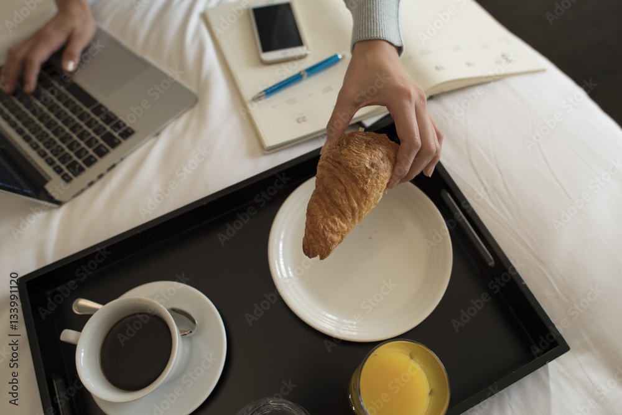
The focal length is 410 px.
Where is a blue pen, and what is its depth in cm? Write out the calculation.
Pixel: (298, 77)
Edges: (250, 100), (341, 55)
Size in pixels = sqrt((341 - 250)^2 + (100 - 55)^2) = 102 px
Physical size: about 13.7 cm
Depth = focal length * physical size / size in pixels = 410 * 13.7 / 102 = 55.1 cm
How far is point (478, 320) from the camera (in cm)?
44.1
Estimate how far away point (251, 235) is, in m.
0.488
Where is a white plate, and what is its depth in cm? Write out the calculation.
Pixel: (365, 267)
Edges: (273, 277), (452, 257)
Size in pixels = sqrt((452 - 273)^2 + (277 - 257)^2) = 180 px
Physical size: about 20.0 cm
Depth = focal length * physical size / size in pixels = 410 * 20.0 / 180 = 45.6 cm
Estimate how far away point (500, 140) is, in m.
0.551
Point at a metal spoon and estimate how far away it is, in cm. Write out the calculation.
Pixel: (175, 313)
Edges: (73, 304), (196, 323)
Size in pixels = sqrt((196 - 73)^2 + (323 - 304)^2) = 124 px
Physical size: about 12.5 cm
Depth = focal length * physical size / size in pixels = 410 * 12.5 / 124 = 41.3 cm
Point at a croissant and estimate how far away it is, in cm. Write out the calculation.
Pixel: (347, 188)
Edges: (308, 257), (377, 134)
Size in pixels = sqrt((377 - 308)^2 + (257 - 134)^2) = 141 px
Physical size: about 14.2 cm
Depth = focal length * physical size / size in pixels = 410 * 14.2 / 141 = 41.3 cm
